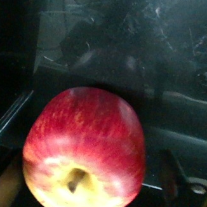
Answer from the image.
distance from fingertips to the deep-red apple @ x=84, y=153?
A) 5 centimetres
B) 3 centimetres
A) 5 centimetres
